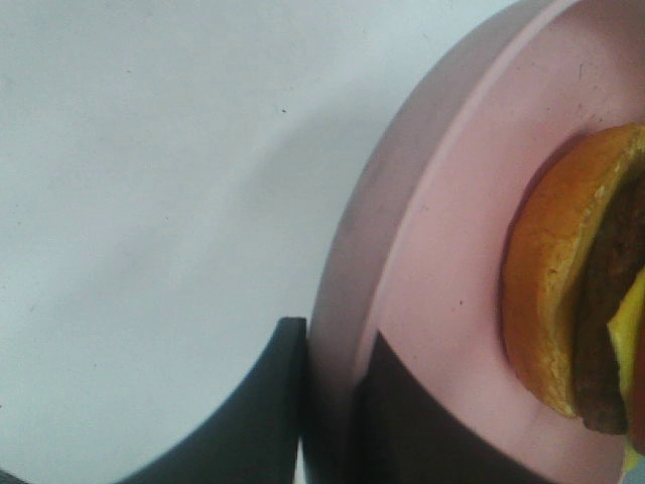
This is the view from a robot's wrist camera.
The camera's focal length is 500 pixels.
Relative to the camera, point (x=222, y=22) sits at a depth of 0.250 metres.
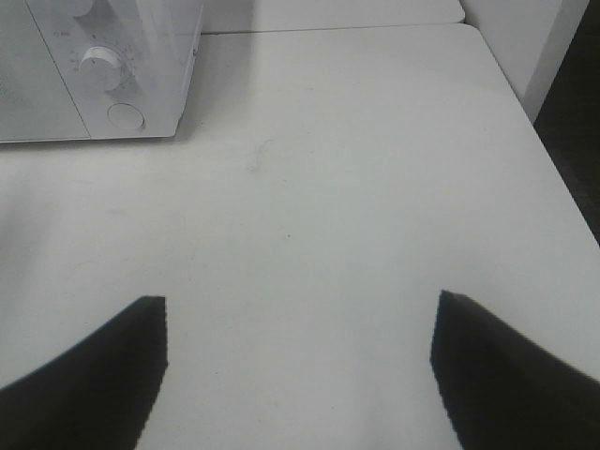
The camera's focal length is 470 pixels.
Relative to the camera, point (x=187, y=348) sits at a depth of 0.375 metres.
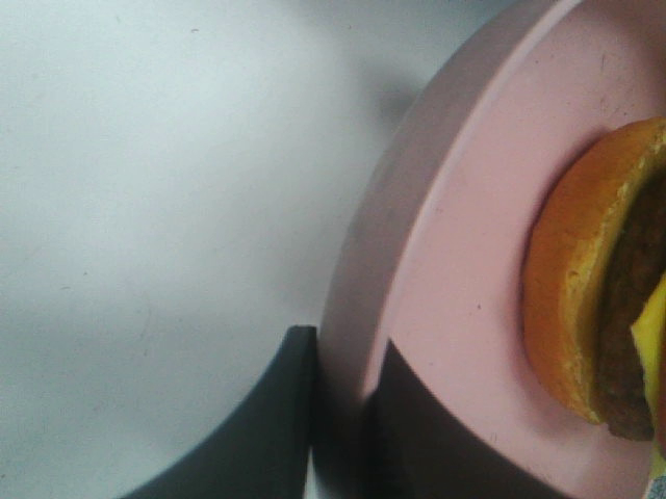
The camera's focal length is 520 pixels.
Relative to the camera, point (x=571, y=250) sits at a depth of 0.145 metres.
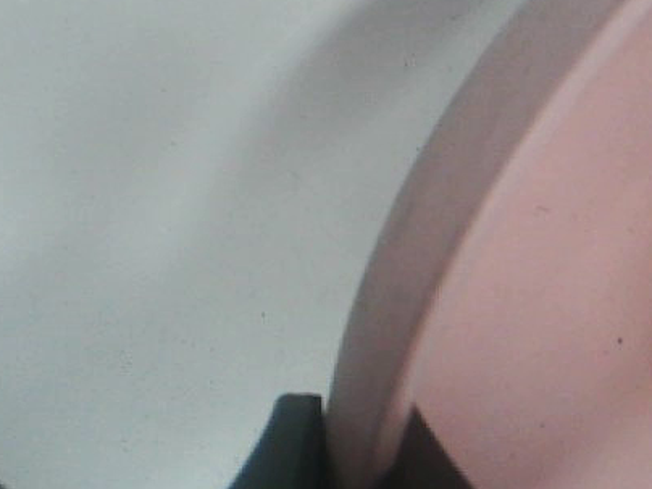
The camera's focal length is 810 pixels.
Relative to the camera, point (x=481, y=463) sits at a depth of 0.117 metres.
